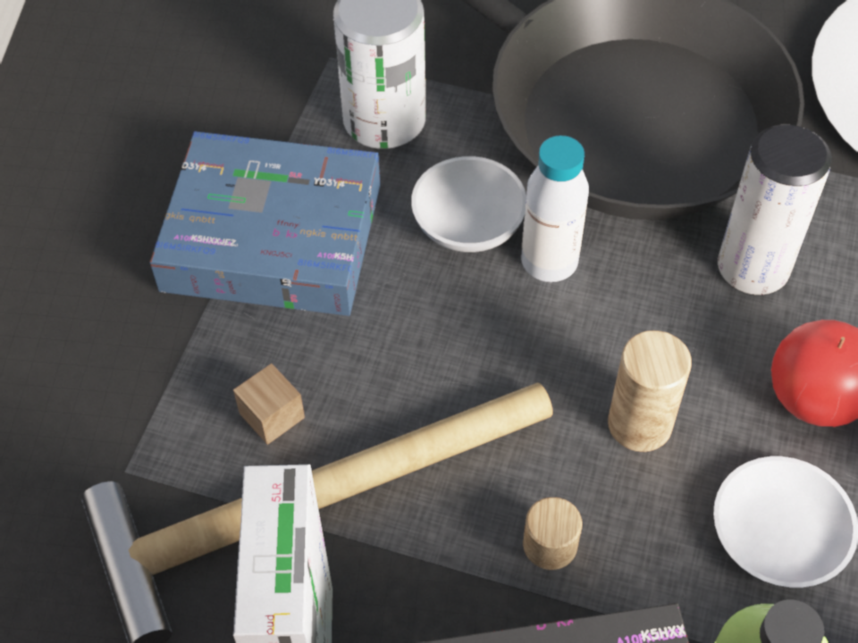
### The pan at (643, 95) is how far from the camera? In cm, please. A rough figure will do.
108

### Give me the range from the camera to the cylinder at (648, 389). In cm, please. A rough figure will do.
84

### I want to know how far the box at (281, 560) is from the camera. In cm, please. A rough figure will do.
68

### How far is the cylinder at (648, 389) to the pan at (643, 95)? In cm, please. A rough figure will do.
33

### Checking: how far is the can at (773, 208) from my camera right now? In cm, please. A rough figure will do.
89

